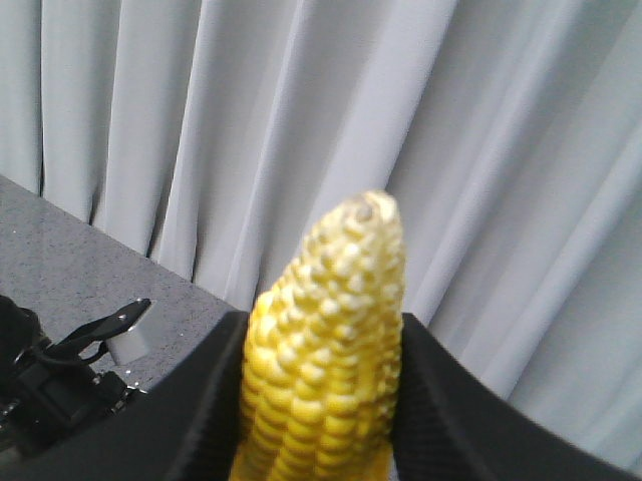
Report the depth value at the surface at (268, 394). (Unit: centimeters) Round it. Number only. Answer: 9
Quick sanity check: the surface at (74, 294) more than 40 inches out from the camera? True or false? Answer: false
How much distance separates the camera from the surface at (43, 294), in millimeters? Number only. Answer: 698
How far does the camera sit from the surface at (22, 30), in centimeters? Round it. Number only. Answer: 75
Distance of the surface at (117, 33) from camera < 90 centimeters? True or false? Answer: true
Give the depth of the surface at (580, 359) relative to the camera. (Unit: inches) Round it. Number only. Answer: 24
